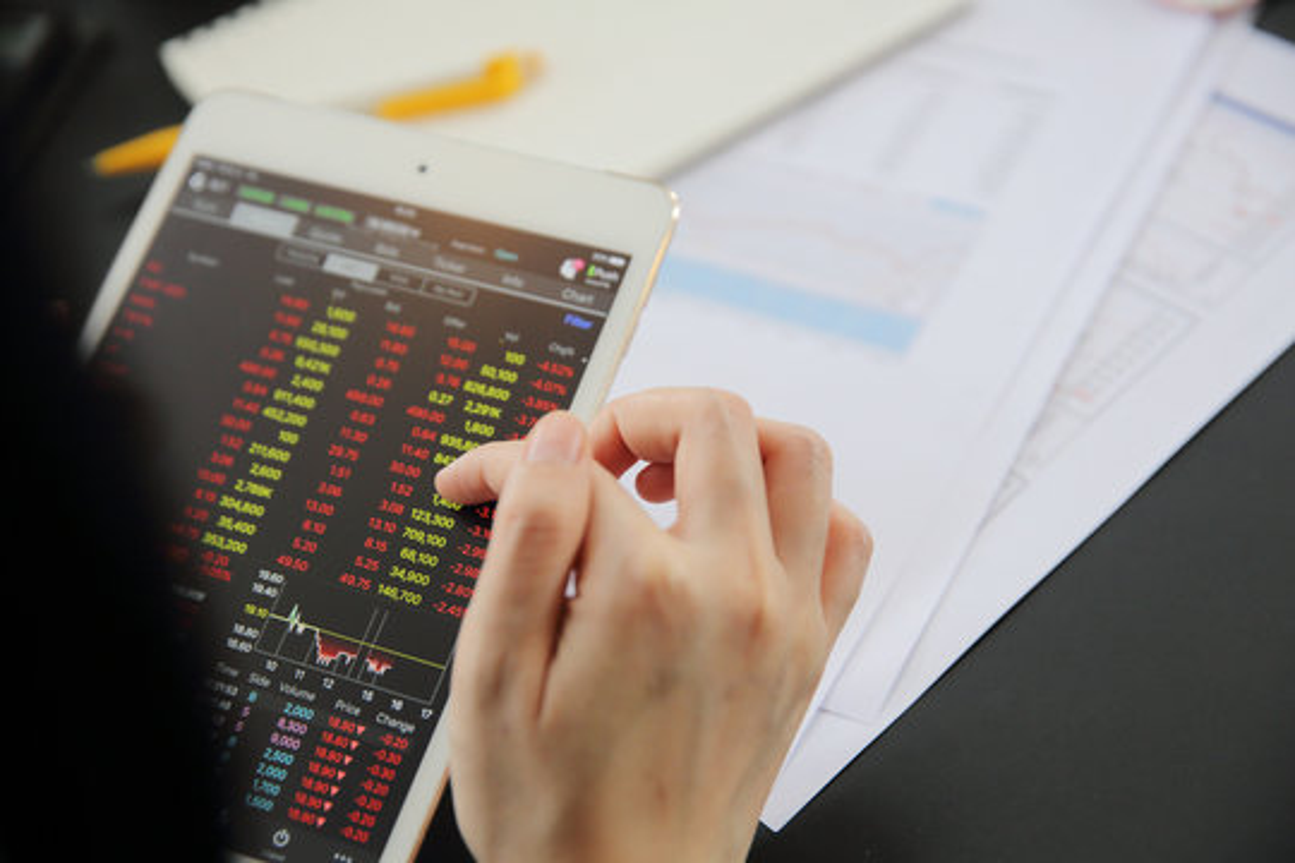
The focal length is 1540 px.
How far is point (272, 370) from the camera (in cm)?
34.9
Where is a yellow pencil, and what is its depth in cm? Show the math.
Position in the image: (389, 106)
Edge pixels: (92, 164), (538, 68)
Apparent size = √((538 - 92)² + (164 - 68)²) = 456 px
Actual size ≈ 13.0 cm
Depth = focal length · actual size / apparent size = 1540 · 13.0 / 456 = 43.9 cm
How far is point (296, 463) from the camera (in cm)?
33.9
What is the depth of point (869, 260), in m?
0.42
